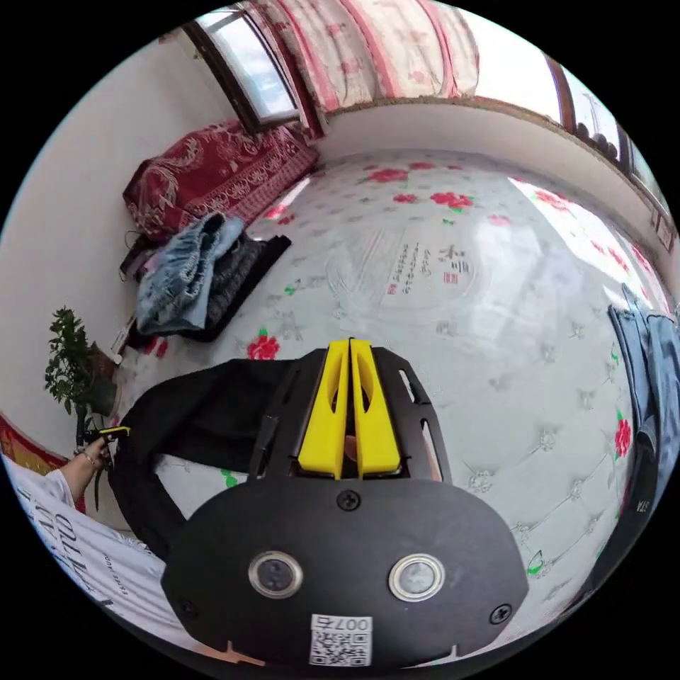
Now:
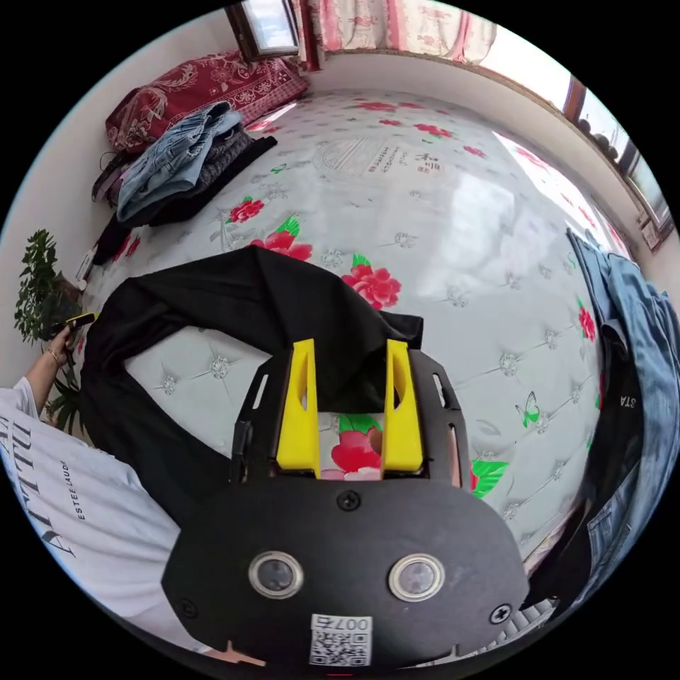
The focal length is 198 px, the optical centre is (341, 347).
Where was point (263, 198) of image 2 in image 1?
[278, 335]
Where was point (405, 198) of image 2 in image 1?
[432, 339]
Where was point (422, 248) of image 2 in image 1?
[449, 421]
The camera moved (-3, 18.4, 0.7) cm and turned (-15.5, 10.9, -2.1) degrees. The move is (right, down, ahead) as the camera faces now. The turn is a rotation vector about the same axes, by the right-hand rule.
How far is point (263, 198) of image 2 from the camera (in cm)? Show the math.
Match in image 1: (278, 335)
Lens distortion: too large to triangulate
Depth ≈ 33.1 cm
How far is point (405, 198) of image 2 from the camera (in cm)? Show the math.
Match in image 1: (432, 339)
Lens distortion: too large to triangulate
Depth ≈ 29.5 cm
